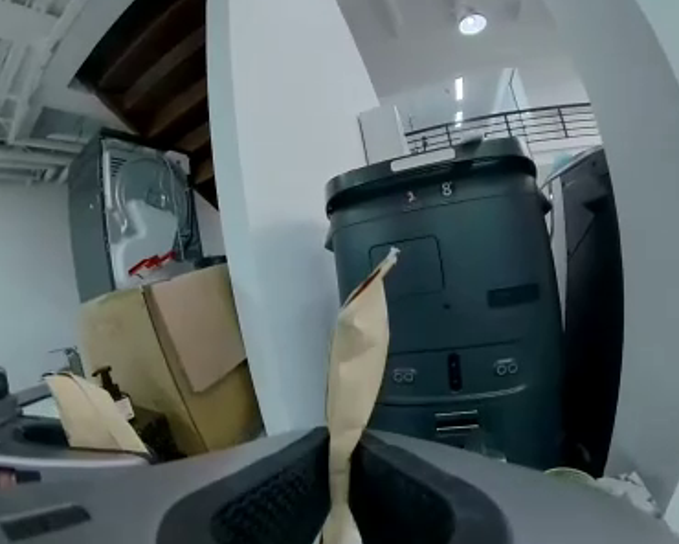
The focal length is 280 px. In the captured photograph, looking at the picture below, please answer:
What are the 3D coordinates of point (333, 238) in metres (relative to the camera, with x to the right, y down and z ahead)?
(-0.017, -0.089, 0.721)

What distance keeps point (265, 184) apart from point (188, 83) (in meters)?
1.529

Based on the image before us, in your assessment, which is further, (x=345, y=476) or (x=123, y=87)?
(x=123, y=87)

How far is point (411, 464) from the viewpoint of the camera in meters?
0.069

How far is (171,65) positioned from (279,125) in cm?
127.7

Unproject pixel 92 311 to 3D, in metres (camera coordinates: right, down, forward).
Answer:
(-0.670, 0.098, 0.602)

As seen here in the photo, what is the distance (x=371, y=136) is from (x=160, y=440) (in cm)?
195.9

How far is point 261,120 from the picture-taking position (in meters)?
0.740

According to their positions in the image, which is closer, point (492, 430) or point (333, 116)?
point (492, 430)

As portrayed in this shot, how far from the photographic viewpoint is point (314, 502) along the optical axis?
0.260 ft

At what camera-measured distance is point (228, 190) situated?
0.661 metres

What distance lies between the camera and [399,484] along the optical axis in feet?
0.218

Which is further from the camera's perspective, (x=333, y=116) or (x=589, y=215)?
(x=333, y=116)

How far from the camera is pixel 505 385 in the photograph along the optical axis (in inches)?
21.03

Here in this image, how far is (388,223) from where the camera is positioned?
60.8 centimetres

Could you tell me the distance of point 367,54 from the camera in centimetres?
441.4

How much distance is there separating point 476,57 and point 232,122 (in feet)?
18.396

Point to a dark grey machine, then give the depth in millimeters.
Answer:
(457, 306), 563 millimeters
